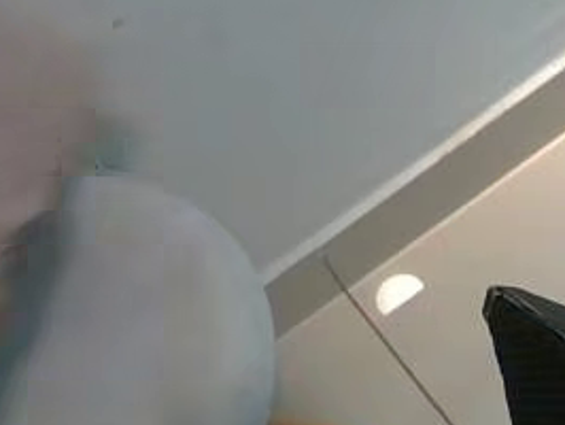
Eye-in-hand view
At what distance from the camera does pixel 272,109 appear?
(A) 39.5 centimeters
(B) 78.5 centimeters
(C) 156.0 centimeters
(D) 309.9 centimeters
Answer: (B)
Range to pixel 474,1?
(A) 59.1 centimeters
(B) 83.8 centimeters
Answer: (B)
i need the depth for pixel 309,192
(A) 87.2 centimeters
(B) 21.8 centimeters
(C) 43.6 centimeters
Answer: (A)
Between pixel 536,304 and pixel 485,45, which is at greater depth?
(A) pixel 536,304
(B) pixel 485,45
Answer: (B)
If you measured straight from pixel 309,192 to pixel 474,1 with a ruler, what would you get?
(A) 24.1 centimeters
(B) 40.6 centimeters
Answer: (A)
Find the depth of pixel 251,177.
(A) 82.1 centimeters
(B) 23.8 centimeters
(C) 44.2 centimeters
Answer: (A)
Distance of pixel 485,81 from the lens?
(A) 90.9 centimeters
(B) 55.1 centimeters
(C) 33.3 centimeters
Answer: (A)
